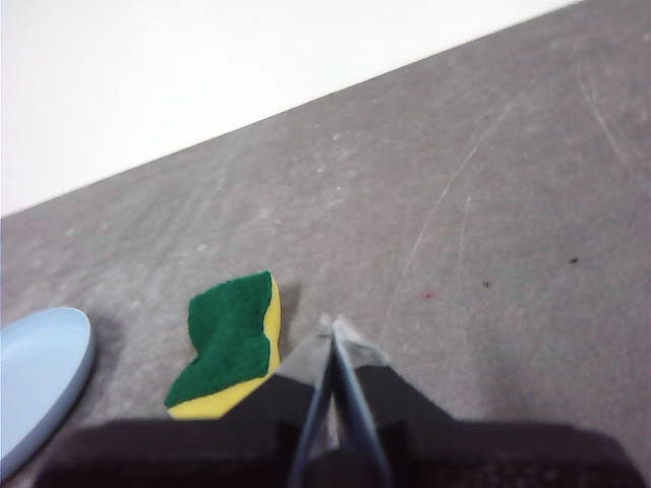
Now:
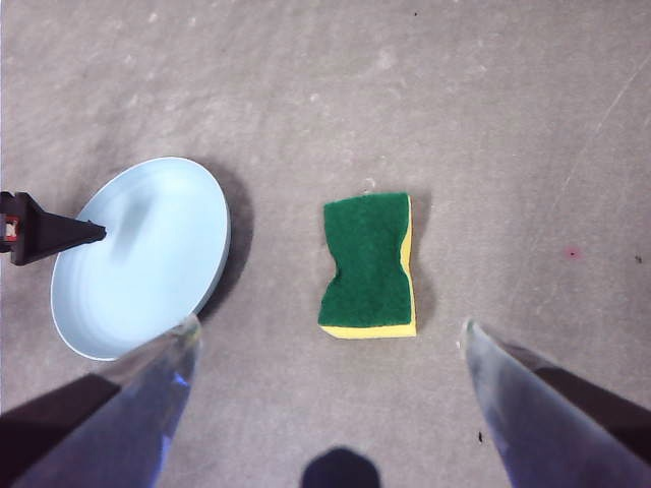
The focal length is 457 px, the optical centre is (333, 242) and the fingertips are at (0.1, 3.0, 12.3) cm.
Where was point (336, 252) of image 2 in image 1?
[198, 341]
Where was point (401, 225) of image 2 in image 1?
[263, 296]
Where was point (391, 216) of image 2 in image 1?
[253, 290]
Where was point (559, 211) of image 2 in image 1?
[412, 270]
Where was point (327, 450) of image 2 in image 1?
out of view
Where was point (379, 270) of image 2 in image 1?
[238, 334]
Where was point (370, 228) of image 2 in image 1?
[232, 303]
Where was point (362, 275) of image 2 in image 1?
[219, 344]
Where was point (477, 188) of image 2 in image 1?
[341, 271]
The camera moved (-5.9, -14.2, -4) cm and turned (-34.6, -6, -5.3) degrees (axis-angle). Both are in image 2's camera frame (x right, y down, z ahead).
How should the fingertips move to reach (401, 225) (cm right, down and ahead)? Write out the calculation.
Same point in image 1: (263, 296)
Lens distortion: small
With the camera's turn undone = (263, 296) rotated by (34.6, 6, 5.3) degrees = (316, -4)
Shift in y = -4 - 225 = -229 px
Pixels from centre = -4 - 242 = -246 px
Depth = (focal length * move down - pixels from centre * move ahead) / shift = (457 * (-14.2) - (-246) * (-4)) / (-229) = (-6489.4 - 984) / (-229) = -7473.4 / (-229) = 32.6 cm
Right of the camera = (x - centre x) * depth / focal length = (401 - 333) * 32.6 / 457 = 4.9 cm
Down from the camera = (y - centre y) * depth / focal length = (225 - 242) * 32.6 / 457 = -1.2 cm
Offset = (right, down, depth) - fingertips = (4.9, -1.2, 32.6) - (0.1, 3.0, 12.3) = (4.8, -4.2, 20.3) cm
Would the fingertips close on that exact spot? no
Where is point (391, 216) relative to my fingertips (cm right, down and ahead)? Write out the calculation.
Same point in image 1: (253, 290)
Lens distortion: small
With the camera's turn undone = (253, 290) rotated by (34.6, 6, 5.3) degrees = (305, -12)
Shift in y = -12 - 216 = -228 px
Pixels from centre = -12 - 242 = -254 px
Depth = (focal length * move down - pixels from centre * move ahead) / shift = (457 * (-14.2) - (-254) * (-4)) / (-228) = (-6489.4 - 1016) / (-228) = -7505.4 / (-228) = 32.9 cm
Right of the camera = (x - centre x) * depth / focal length = (391 - 333) * 32.9 / 457 = 4.2 cm
Down from the camera = (y - centre y) * depth / focal length = (216 - 242) * 32.9 / 457 = -1.9 cm
Offset = (right, down, depth) - fingertips = (4.2, -1.9, 32.9) - (0.1, 3.0, 12.3) = (4.1, -4.9, 20.6) cm
Would the fingertips close on that exact spot? no
